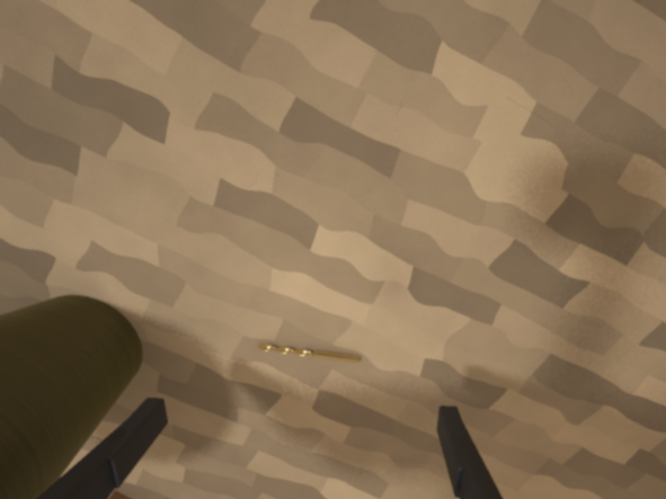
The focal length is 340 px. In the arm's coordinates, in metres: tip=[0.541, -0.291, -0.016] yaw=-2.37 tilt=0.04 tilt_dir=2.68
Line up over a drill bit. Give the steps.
Drill bit: pixel (313, 354)
Where the gripper would land: (315, 355)
Offset right in the image ≈ -0.001 m
Offset up in the image ≈ 0.001 m
Image right, in the arm's axes = (cos(yaw), sin(yaw)) = (cos(-2.37), sin(-2.37)) = (-0.717, -0.697)
Image up, in the arm's axes = (-sin(yaw), cos(yaw)) = (0.697, -0.717)
Move = offset right × image right + offset up × image up = -0.001 × (-0.717, -0.697) + 0.001 × (0.697, -0.717) = (0.001, 0.000) m
Target = tip + move = (0.541, -0.291) + (0.001, 0.000) = (0.542, -0.291) m
Length of the move = √(0.001² + 0.000²) = 0.001 m
Lined up before the move (within 0.02 m)? 0.001 < 0.02, so yes
